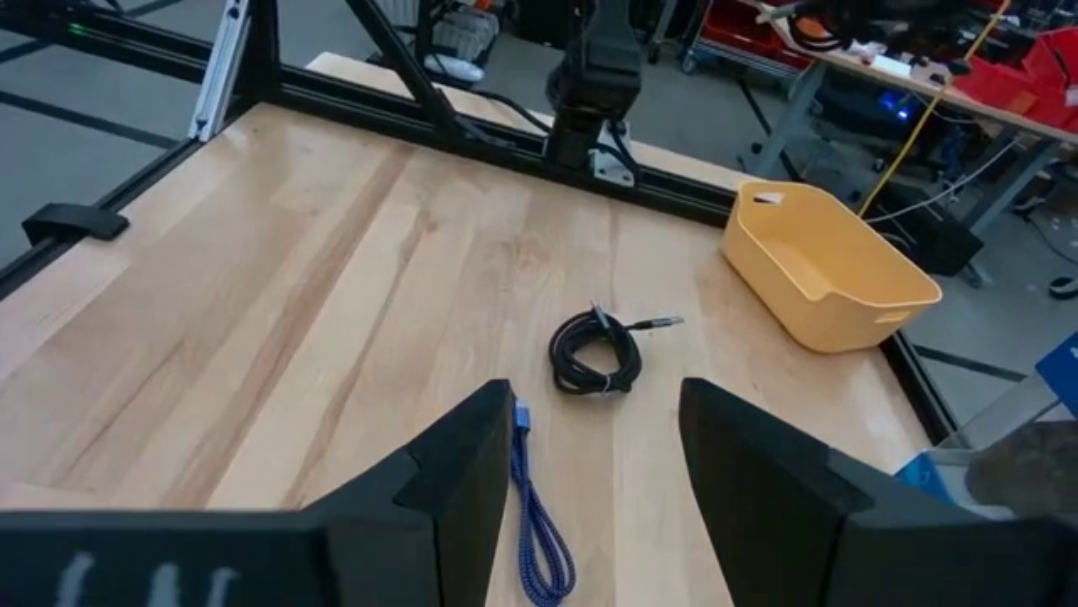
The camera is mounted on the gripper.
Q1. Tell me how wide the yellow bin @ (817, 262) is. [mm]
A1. My estimate is 199 millimeters.

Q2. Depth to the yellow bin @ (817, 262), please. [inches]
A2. 24.6 inches.

